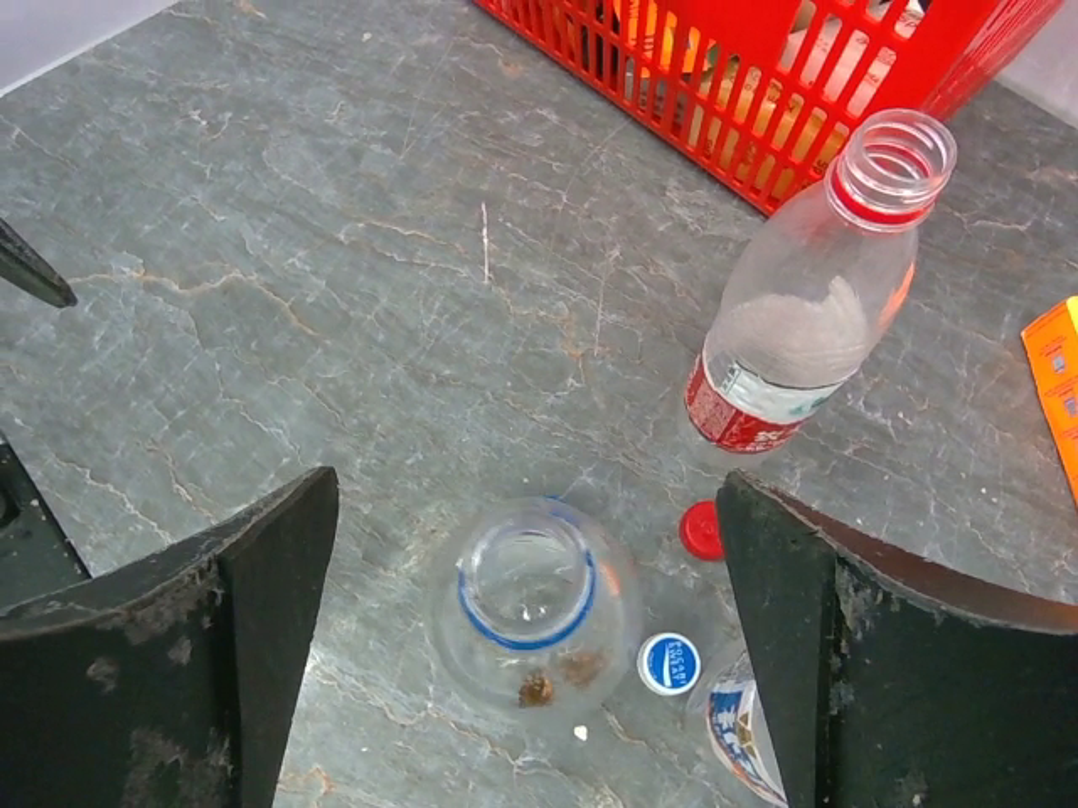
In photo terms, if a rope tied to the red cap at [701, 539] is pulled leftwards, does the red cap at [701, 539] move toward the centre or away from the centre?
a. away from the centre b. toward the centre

b

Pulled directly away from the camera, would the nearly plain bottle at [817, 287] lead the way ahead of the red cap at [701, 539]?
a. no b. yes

a

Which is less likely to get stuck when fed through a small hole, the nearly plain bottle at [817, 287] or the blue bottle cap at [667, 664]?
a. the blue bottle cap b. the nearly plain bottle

a

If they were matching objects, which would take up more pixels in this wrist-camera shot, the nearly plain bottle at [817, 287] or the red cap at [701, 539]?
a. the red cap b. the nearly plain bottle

b

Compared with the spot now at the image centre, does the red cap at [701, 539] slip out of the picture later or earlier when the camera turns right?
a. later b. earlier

a

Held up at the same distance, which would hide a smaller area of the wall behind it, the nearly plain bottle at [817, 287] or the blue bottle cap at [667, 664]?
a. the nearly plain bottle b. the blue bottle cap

b

